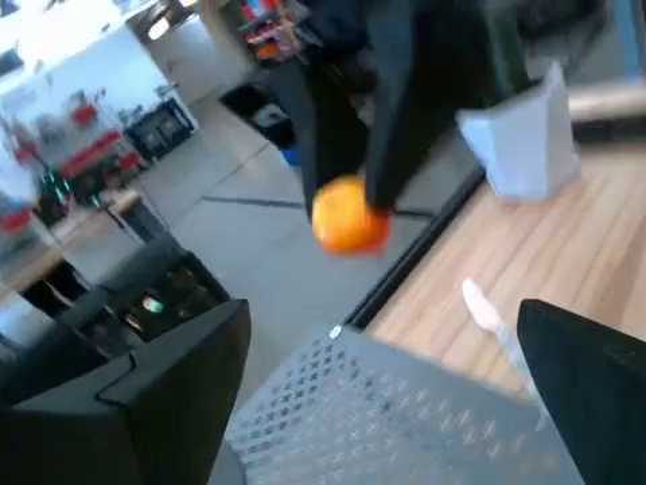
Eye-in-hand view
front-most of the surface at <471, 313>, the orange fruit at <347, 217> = the orange fruit at <347, 217>
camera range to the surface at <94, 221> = 96.7 inches
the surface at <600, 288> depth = 16.8 inches
